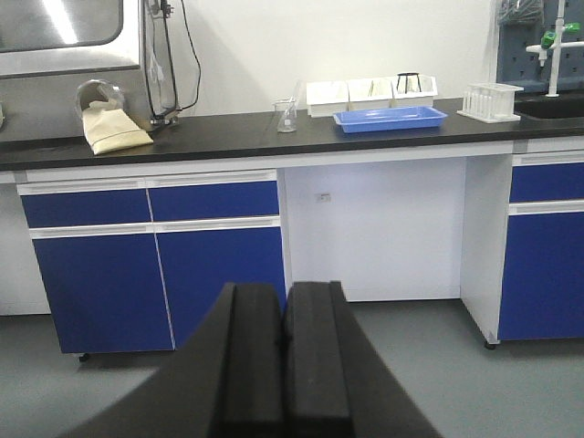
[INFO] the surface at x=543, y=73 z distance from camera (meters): 1.8
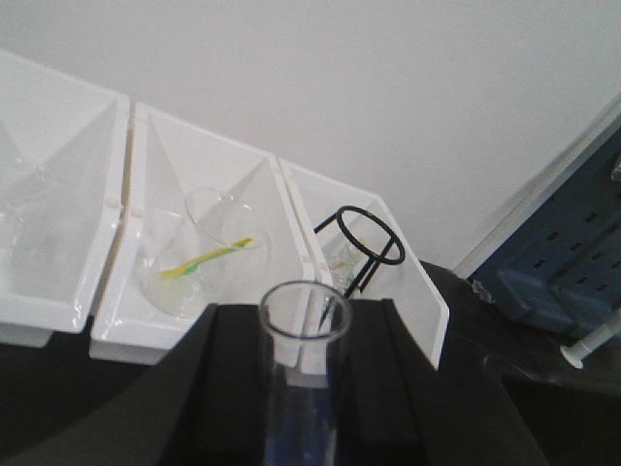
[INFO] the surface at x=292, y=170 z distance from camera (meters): 0.5
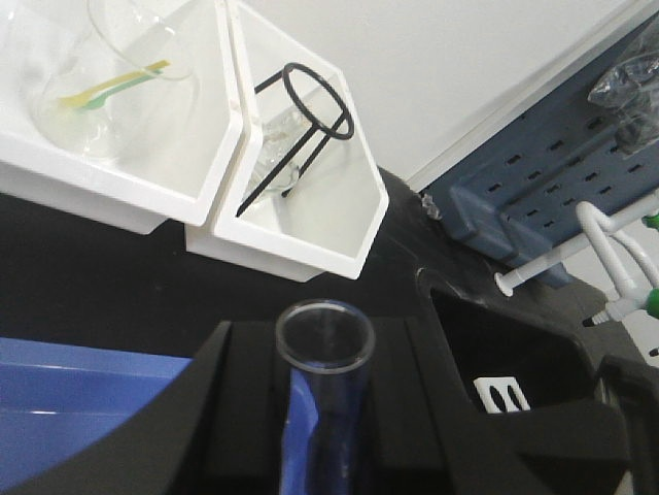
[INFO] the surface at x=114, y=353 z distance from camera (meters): 0.3
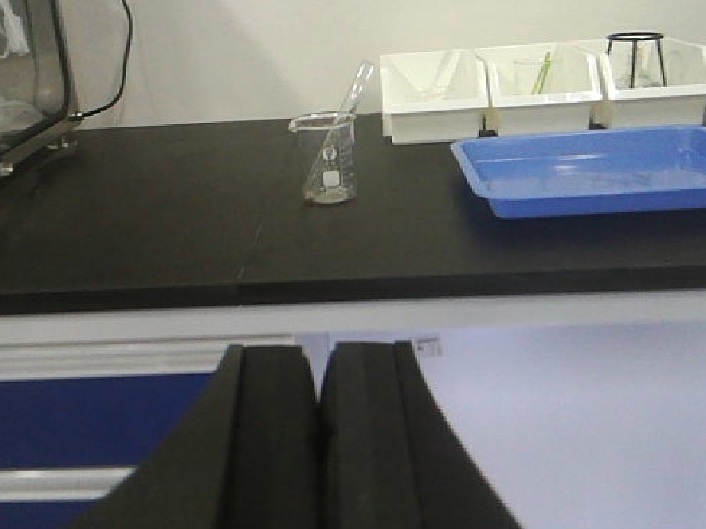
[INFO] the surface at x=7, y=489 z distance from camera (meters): 0.8
